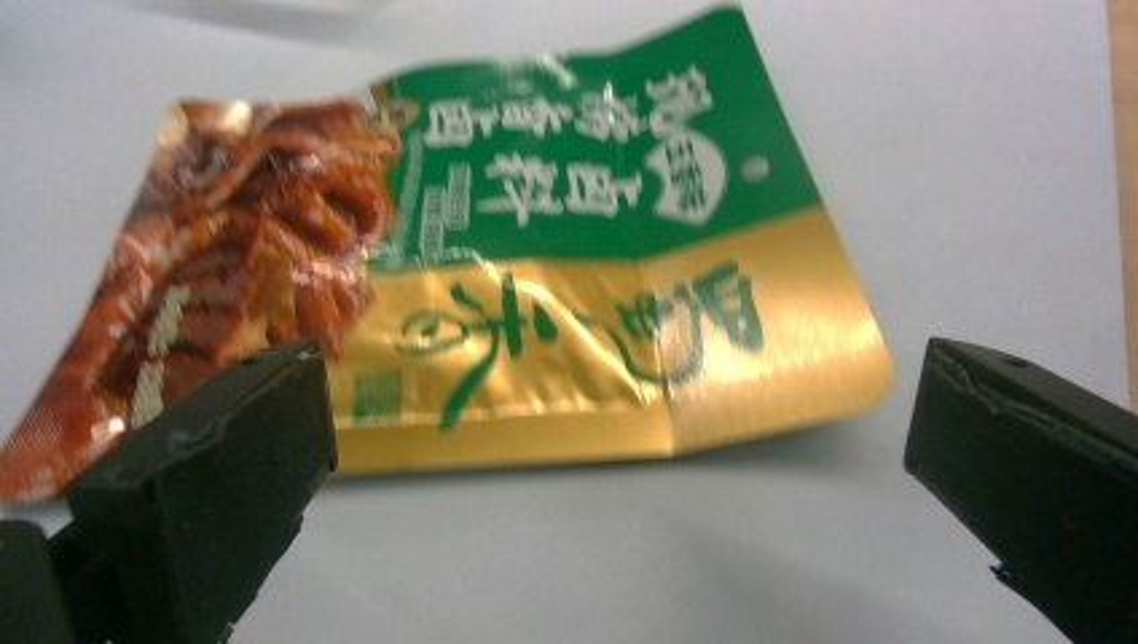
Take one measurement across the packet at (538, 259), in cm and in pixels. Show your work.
Physical size ~ 22.7 cm
Edges: (74, 342), (825, 208)
Apparent size = sqrt((825 - 74)**2 + (342 - 208)**2) = 763 px
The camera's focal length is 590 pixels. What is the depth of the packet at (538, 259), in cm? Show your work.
Distance = focal length * physical size / apparent size = 590 * 22.7 / 763 = 17.6 cm
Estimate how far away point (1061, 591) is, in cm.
6.5
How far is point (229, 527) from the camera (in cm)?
6.5
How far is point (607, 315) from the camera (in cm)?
16.6
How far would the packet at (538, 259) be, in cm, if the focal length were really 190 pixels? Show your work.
Distance = focal length * physical size / apparent size = 190 * 22.7 / 763 = 5.7 cm
